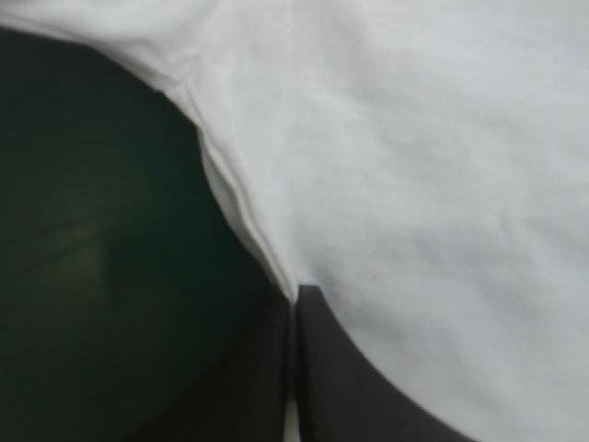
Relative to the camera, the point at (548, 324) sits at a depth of 12.5 cm.
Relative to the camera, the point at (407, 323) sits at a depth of 12.3 cm.
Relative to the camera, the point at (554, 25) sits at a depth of 11.0 cm.
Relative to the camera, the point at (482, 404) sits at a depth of 12.9 cm.
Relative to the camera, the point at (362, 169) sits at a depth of 11.5 cm.
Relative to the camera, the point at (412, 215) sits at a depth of 11.6 cm.
